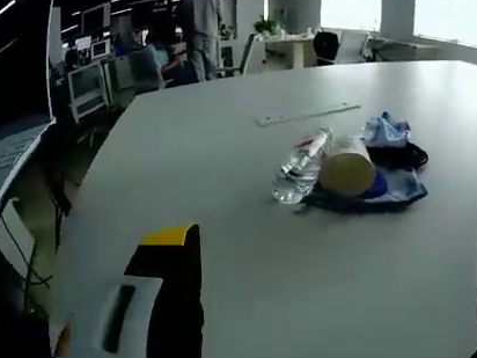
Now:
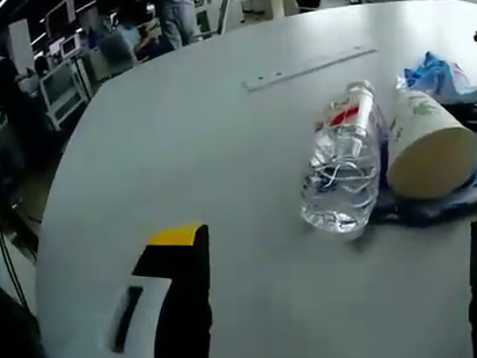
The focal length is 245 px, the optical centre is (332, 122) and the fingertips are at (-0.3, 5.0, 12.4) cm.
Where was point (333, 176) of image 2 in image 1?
[291, 176]
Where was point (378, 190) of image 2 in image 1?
[313, 186]
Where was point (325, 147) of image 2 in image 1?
[291, 160]
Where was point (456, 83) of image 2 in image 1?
[387, 133]
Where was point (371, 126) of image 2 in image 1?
[318, 152]
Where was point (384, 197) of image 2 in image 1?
[319, 192]
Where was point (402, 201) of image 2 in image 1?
[328, 195]
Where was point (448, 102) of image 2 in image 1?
[379, 145]
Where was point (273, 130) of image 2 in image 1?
[268, 151]
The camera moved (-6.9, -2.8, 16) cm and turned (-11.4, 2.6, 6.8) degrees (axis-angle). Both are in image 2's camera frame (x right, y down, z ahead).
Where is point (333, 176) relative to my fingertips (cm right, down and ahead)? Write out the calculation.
Match in image 1: (291, 176)
Lens distortion: small
Corrected for the turn = (291, 176) rotated by (11.4, -2.6, -6.8) degrees = (284, 132)
Disparity in x = 284 - 333 = -49 px
Pixels from centre = 284 - 332 = -48 px
Depth = (focal length * move right - pixels from centre * move ahead) / disparity = (245 * (-6.9) - (-48) * 16) / (-49) = (-1690.5 - (-768)) / (-49) = -922.5 / (-49) = 18.8 cm
Right of the camera = (x - centre x) * depth / focal length = (333 - 332) * 18.8 / 245 = 0.1 cm
Down from the camera = (y - centre y) * depth / focal length = (176 - 122) * 18.8 / 245 = 4.1 cm
Offset = (right, down, depth) - fingertips = (0.1, 4.1, 18.8) - (-0.3, 5.0, 12.4) = (0.4, -0.9, 6.4) cm
Between the fingers? no
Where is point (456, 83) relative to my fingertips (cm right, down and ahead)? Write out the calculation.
Match in image 1: (387, 133)
Lens distortion: too large to triangulate
Depth: about 25.6 cm
Right of the camera: about 14.4 cm
Down from the camera: about -4.4 cm
Offset = (right, down, depth) - fingertips = (14.4, -4.4, 25.6) - (-0.3, 5.0, 12.4) = (14.7, -9.4, 13.2) cm
Between the fingers? no
